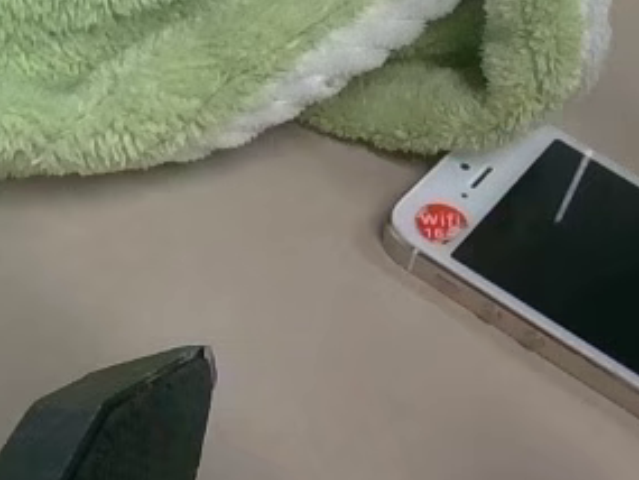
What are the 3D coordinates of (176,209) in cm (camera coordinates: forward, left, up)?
(17.2, 2.6, 0.5)

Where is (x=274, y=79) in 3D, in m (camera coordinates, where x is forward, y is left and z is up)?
(0.173, 0.008, 0.030)

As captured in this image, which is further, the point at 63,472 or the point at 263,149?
the point at 263,149

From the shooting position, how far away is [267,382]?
0.492 feet

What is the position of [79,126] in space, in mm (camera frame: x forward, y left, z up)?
(164, 41, 19)

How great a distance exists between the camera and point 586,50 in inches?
6.99

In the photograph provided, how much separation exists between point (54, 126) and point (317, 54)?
0.049 m

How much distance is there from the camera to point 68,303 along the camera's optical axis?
153 millimetres

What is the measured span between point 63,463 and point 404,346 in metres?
0.096

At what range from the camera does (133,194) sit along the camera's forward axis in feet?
0.568

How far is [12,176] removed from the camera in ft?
0.543

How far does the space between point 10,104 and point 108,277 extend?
33 millimetres

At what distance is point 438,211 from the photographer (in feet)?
0.580

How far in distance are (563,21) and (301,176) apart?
60 millimetres

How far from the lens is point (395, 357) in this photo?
0.157 m

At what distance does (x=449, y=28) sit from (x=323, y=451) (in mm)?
95

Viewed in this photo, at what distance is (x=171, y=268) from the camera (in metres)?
0.162

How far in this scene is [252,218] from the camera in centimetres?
17.4

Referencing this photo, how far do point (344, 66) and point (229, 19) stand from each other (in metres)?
0.023

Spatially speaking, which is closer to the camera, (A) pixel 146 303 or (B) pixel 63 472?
(B) pixel 63 472
